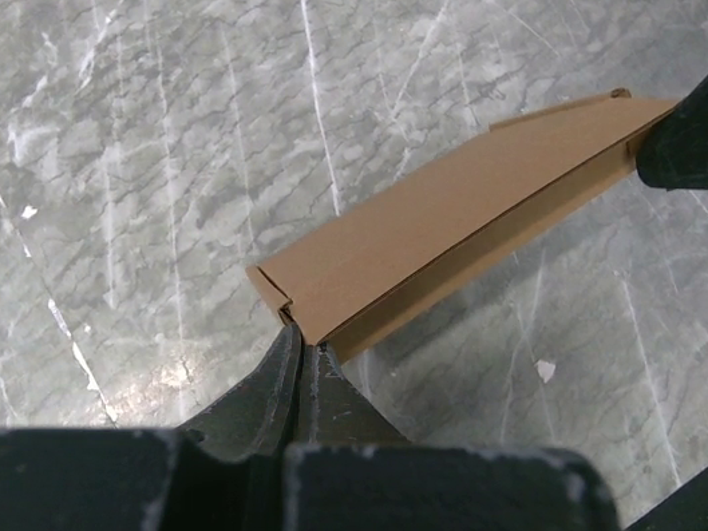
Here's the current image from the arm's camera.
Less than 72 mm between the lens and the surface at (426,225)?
no
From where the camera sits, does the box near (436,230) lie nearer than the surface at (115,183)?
yes
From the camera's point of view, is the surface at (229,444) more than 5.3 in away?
no
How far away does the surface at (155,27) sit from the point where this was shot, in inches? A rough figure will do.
I'd estimate 10 in.
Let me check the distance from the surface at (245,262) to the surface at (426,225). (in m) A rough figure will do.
Roughly 0.11 m in a straight line.
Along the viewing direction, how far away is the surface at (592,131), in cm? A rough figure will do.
It's roughly 16 cm from the lens.
